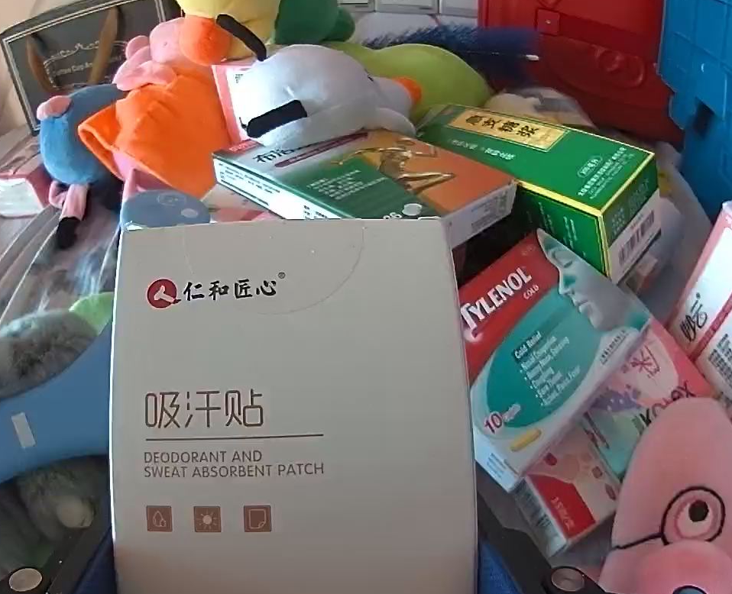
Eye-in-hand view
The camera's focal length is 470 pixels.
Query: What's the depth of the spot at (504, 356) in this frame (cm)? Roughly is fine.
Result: 17 cm
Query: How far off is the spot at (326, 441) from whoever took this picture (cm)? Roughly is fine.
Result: 9 cm
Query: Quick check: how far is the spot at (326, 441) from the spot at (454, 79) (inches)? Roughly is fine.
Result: 13 in
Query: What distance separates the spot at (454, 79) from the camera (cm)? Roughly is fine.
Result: 34 cm
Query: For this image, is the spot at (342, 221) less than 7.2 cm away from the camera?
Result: no
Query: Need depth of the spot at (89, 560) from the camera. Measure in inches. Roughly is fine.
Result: 3 in
